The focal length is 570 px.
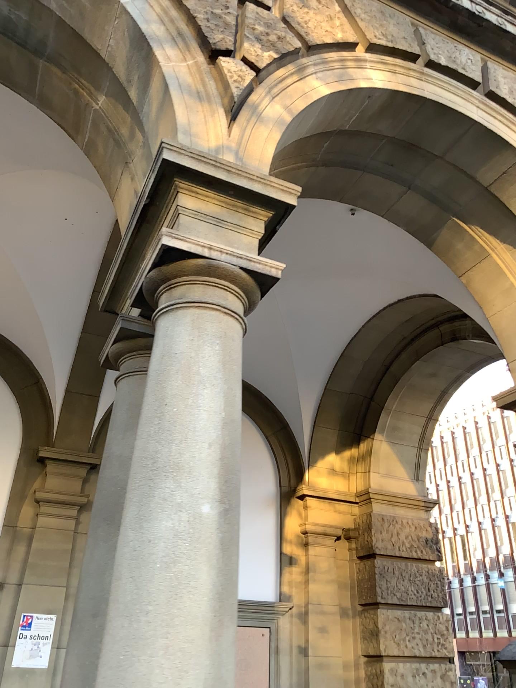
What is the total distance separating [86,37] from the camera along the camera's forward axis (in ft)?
9.91

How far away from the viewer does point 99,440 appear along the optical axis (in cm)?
266

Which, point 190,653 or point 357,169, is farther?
point 357,169

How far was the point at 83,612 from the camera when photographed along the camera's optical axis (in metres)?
2.20

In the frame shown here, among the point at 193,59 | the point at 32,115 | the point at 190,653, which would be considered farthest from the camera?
the point at 32,115

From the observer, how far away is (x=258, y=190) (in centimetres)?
240

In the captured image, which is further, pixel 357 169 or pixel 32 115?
pixel 357 169

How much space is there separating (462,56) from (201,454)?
3.25 m

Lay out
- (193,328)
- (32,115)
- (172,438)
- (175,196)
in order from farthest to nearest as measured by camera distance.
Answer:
(32,115), (175,196), (193,328), (172,438)

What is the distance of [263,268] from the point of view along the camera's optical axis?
225cm

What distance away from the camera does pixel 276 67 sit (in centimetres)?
299

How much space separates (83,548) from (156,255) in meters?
1.25

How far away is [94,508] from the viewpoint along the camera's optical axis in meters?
2.45

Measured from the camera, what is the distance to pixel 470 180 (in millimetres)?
4035

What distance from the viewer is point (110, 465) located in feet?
8.27

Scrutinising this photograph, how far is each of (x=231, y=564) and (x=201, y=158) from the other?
1554 millimetres

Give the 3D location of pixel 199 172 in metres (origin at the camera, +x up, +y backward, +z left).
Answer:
(0.67, -2.32, 0.24)

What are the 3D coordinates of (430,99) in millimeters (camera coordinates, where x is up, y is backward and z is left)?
(1474, -3549, -1075)

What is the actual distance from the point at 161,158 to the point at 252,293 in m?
0.67

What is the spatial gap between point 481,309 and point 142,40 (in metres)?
3.21

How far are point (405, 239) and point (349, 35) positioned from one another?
5.68 ft

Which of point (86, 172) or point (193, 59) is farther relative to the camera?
point (86, 172)

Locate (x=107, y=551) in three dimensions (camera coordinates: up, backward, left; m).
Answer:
(-0.86, -2.29, 0.60)
